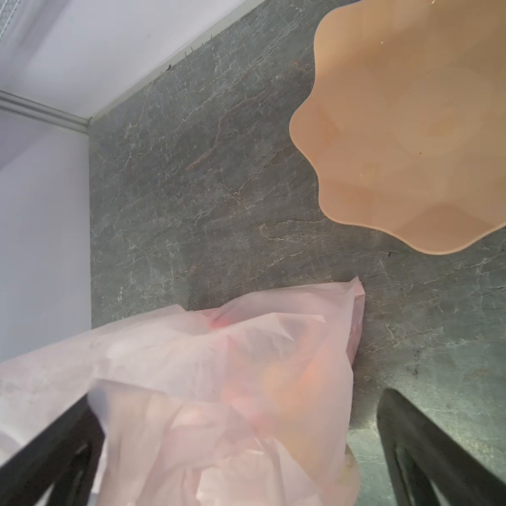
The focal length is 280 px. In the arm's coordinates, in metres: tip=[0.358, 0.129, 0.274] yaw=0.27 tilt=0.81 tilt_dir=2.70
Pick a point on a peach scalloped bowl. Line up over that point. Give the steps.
Peach scalloped bowl: pixel (467, 131)
Where the gripper would land: (395, 304)
Error right in the picture ≈ 0.062 m
Error up in the picture ≈ 0.155 m
Picture right, in the arm's axes = (cos(yaw), sin(yaw)) = (cos(0.27), sin(0.27)) = (0.964, 0.267)
Picture up, in the arm's axes = (-sin(yaw), cos(yaw)) = (-0.267, 0.964)
Move = error right × picture right + error up × picture up = 0.062 × (0.964, 0.267) + 0.155 × (-0.267, 0.964) = (0.018, 0.166) m
Goal = tip + move = (0.358, 0.129) + (0.018, 0.166) = (0.376, 0.295) m
Length of the move = √(0.018² + 0.166²) = 0.167 m
Lined up before moving (within 0.02 m)? 0.167 ≥ 0.02, so no
